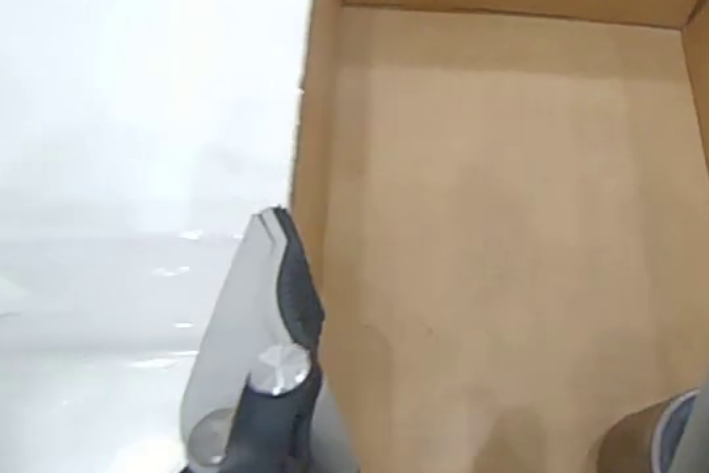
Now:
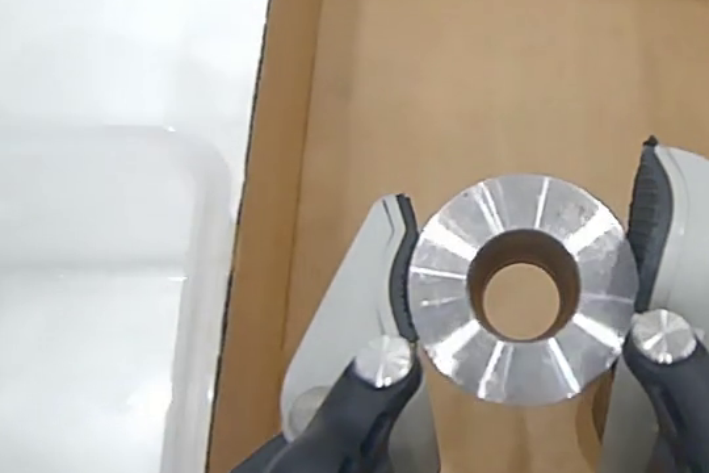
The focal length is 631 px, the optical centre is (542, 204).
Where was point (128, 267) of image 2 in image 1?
[156, 348]
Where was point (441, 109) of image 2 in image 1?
[448, 189]
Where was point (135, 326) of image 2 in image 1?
[165, 405]
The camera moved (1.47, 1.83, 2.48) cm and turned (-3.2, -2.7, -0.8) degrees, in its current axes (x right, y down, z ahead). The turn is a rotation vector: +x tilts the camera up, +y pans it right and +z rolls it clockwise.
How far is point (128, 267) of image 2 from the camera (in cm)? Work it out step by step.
Same point in image 1: (156, 348)
Lens distortion: small
Without the rotation = (156, 348) rotated by (3.2, 2.7, 0.8) degrees = (198, 303)
Shift in x = 198 - 128 = 70 px
Pixels from centre = 198 - 542 = -344 px
Depth = (focal length * move right - pixels from centre * move ahead) / shift = (631 * 1.47 - (-344) * 2.48) / 70 = (927.57 - (-853.12)) / 70 = 1780.69 / 70 = 25.4 cm
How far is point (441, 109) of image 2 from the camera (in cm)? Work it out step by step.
Same point in image 1: (448, 189)
Lens distortion: small
Without the rotation = (448, 189) rotated by (3.2, 2.7, 0.8) degrees = (478, 153)
Shift in y = 153 - 109 = 44 px
Pixels from centre = 153 - 204 = -51 px
Depth = (focal length * move down - pixels from centre * move ahead) / shift = (631 * 1.83 - (-51) * 2.48) / 44 = (1154.73 - (-126.48)) / 44 = 1281.21 / 44 = 29.1 cm
